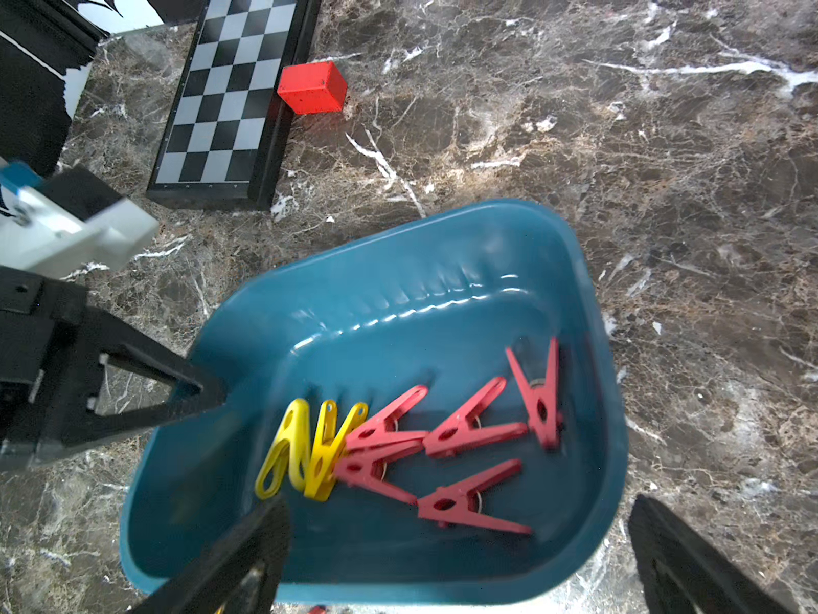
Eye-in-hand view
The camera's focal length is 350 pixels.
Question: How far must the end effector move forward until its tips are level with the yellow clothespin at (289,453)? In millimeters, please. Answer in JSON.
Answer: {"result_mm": 103}

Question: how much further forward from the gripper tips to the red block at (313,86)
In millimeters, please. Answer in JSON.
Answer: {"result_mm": 323}

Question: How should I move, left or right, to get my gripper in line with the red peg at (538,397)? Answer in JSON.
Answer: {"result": "right"}

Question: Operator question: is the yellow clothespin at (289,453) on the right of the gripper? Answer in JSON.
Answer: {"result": false}

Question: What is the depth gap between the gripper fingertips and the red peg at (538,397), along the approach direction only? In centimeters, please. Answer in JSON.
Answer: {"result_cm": 9.4}

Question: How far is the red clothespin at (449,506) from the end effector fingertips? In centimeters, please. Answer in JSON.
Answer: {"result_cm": 10.8}

